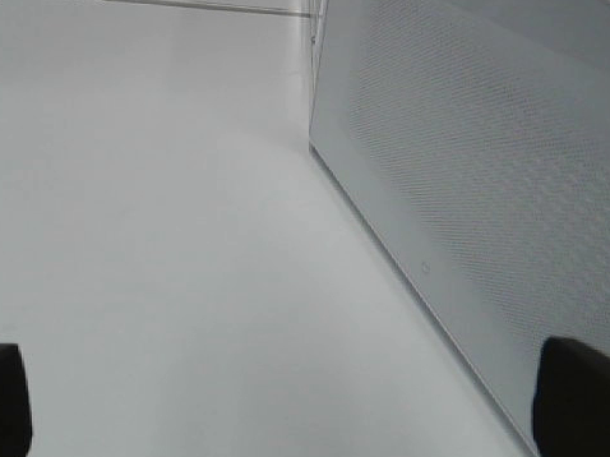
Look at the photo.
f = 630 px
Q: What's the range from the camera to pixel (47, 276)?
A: 0.435 metres
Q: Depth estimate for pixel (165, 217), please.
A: 0.480 metres
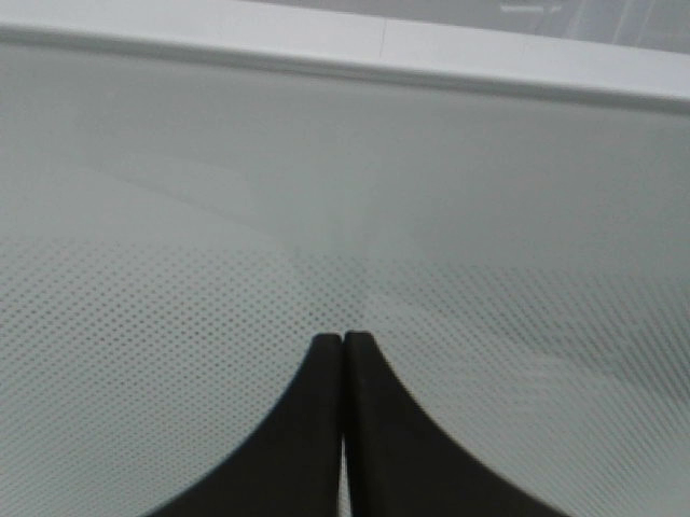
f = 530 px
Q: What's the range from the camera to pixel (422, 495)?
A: 0.061 metres
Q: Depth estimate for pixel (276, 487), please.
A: 0.064 metres
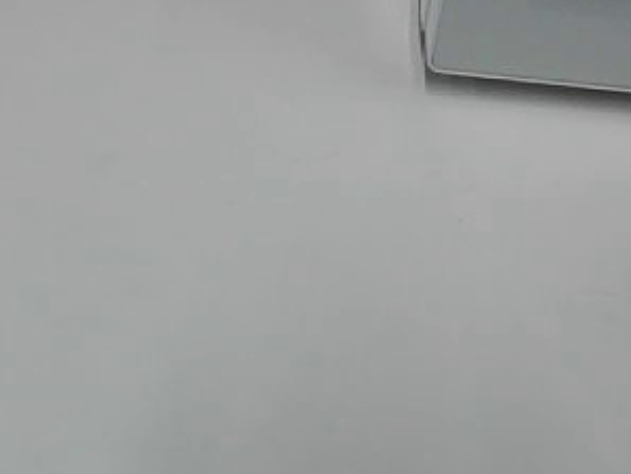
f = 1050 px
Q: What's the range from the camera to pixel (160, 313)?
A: 0.434 metres
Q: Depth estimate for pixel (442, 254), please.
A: 0.462 metres
